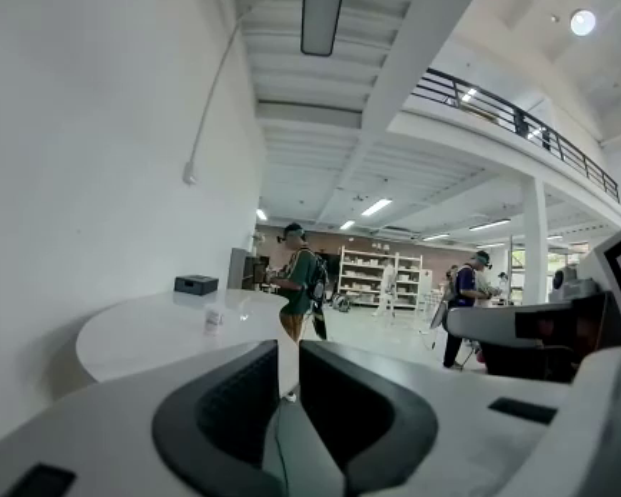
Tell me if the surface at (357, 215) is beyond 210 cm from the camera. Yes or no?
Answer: Yes.
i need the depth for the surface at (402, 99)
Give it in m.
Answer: 1.487
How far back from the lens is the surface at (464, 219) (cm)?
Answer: 412.5
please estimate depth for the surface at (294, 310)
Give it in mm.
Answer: 1873
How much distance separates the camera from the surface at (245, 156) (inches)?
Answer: 72.2
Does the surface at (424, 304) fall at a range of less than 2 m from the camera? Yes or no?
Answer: No.
